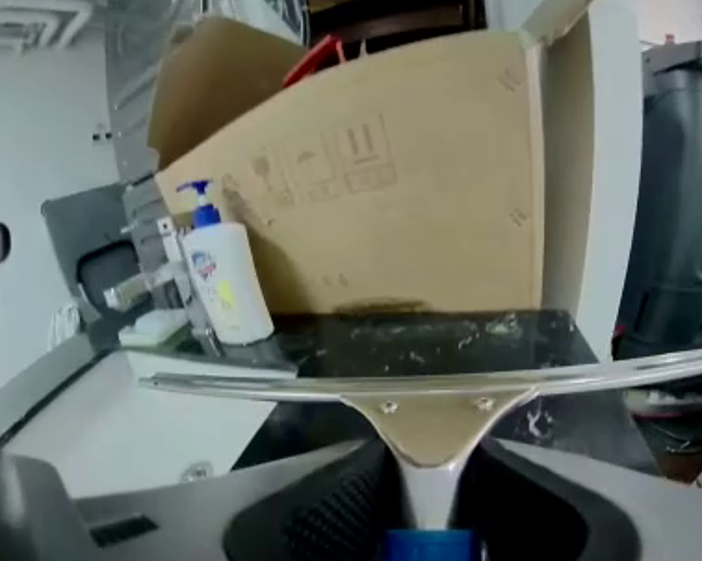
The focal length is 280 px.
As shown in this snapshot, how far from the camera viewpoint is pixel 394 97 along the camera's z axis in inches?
8.93

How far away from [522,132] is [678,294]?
678mm

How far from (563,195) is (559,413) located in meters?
0.526

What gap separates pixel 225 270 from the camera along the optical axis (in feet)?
1.086

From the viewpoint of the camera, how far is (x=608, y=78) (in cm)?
27.6

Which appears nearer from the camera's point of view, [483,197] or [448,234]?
[483,197]

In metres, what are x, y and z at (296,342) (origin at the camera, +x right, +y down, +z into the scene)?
(-0.068, 0.074, 0.343)

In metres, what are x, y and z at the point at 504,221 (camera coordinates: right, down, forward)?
(0.150, -0.062, 0.249)

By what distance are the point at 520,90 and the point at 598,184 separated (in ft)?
1.038

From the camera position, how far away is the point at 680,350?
396 mm

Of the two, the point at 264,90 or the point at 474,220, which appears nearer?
the point at 474,220

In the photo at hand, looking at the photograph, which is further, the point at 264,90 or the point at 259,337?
the point at 264,90

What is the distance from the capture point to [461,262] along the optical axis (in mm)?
288

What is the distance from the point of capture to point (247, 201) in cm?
34.7

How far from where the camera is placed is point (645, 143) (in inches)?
15.38

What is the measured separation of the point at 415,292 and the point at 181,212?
36.5 cm

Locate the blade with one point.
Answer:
(448, 385)

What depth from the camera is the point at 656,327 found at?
1.441ft
